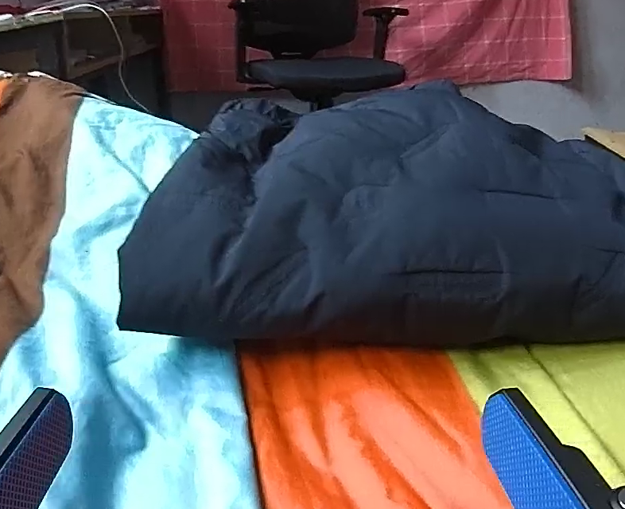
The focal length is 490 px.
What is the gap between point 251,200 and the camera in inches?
12.84

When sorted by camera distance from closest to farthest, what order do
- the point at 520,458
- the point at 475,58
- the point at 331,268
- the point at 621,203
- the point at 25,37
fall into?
the point at 520,458 < the point at 331,268 < the point at 621,203 < the point at 25,37 < the point at 475,58

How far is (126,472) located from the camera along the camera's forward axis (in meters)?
0.244

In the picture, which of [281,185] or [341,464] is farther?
[281,185]

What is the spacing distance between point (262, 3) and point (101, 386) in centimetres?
157.0

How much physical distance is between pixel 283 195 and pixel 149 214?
93mm

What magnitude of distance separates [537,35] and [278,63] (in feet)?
3.957

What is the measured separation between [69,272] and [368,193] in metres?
0.285

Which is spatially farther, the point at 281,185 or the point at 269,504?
the point at 281,185

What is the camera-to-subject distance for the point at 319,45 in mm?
1693

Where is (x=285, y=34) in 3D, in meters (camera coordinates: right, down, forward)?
(-0.085, -0.782, 1.619)

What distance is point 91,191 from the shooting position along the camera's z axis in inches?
19.40

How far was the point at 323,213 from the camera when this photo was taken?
1.016ft

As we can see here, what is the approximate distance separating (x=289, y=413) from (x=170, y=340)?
0.106 meters

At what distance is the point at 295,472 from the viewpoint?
0.267m

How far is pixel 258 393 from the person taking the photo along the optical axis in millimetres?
323

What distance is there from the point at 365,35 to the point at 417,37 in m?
0.239

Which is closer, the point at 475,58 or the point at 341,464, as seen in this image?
the point at 341,464

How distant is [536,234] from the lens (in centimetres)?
29.6

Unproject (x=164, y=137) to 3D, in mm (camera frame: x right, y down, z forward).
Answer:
(-186, -149, 590)

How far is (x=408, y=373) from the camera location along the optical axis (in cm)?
31.4

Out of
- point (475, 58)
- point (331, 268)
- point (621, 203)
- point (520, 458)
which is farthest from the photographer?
point (475, 58)

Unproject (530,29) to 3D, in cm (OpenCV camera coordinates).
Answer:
(96.7, -96.6, 181.7)
